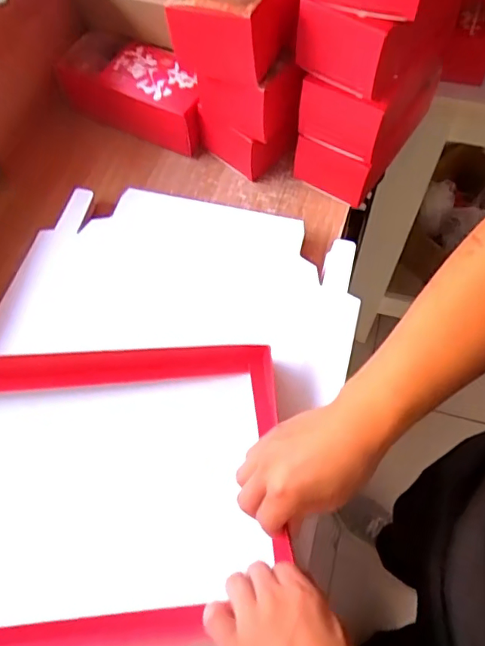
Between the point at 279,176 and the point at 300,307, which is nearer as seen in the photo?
the point at 300,307

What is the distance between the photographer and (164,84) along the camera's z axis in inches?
23.28

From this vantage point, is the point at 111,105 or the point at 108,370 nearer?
the point at 108,370

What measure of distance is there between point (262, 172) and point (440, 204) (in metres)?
0.698

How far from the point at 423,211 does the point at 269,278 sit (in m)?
0.741

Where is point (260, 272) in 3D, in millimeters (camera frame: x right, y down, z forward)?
(19, -55, 556)

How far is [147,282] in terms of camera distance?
564 millimetres

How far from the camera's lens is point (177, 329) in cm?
55.6

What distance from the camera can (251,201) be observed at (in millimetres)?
604

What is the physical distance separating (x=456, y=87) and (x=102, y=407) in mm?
618

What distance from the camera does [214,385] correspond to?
47.0 cm

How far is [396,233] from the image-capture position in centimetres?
109.2

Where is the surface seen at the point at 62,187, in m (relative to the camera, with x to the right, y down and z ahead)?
(-0.218, -0.163, 0.611)

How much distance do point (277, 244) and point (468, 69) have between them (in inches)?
14.38

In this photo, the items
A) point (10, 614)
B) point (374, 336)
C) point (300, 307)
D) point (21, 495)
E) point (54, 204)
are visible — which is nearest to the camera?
point (10, 614)

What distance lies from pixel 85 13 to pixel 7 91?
13.7 centimetres

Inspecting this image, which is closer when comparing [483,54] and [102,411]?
[102,411]

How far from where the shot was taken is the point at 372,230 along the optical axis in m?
1.082

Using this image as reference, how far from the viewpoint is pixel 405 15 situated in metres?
0.412

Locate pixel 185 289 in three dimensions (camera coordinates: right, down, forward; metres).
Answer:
(-0.064, -0.037, 0.566)

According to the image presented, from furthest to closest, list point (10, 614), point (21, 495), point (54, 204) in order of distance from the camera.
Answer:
point (54, 204) → point (21, 495) → point (10, 614)

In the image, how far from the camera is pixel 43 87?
0.624 m

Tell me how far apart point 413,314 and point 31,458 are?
32.6 centimetres
